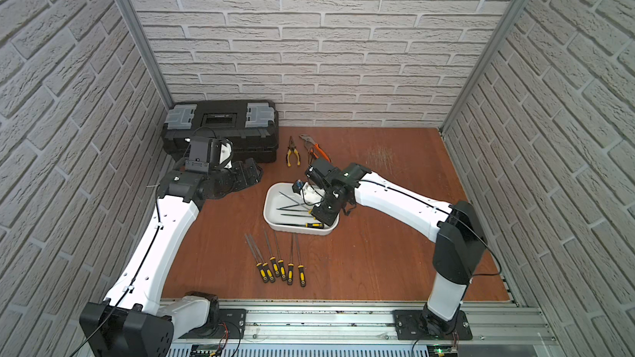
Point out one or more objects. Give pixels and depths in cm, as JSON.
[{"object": "flat file", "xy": [260, 267], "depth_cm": 84.8}, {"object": "aluminium mounting rail", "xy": [270, 325], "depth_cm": 76.8}]
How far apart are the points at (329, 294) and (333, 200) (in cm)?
32.2
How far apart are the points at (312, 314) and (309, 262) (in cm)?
14.1
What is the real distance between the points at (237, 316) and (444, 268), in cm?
55.9
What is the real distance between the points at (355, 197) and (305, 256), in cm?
37.1
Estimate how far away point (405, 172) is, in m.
1.092
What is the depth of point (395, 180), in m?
1.062
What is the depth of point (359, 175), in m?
0.611
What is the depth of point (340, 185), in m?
0.601
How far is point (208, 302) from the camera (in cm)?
64.4
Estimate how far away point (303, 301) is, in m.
0.822
